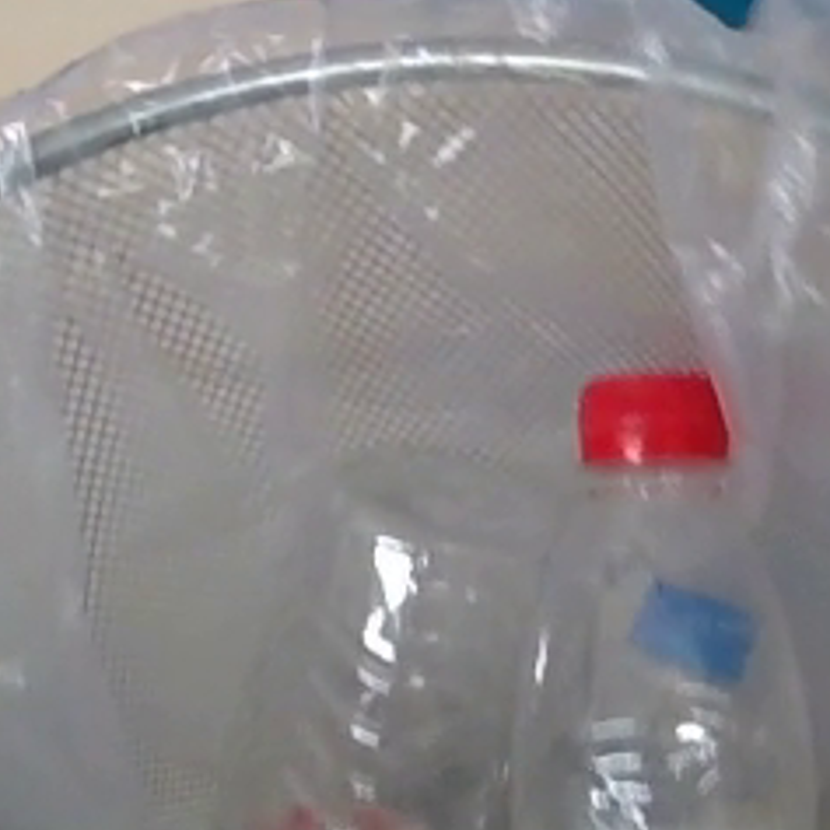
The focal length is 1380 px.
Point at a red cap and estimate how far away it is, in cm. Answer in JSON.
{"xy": [639, 418], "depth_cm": 28.0}
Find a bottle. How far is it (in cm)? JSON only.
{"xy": [663, 751], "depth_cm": 27.2}
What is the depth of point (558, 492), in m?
0.31
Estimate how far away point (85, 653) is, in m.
0.29
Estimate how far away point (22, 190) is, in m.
0.25
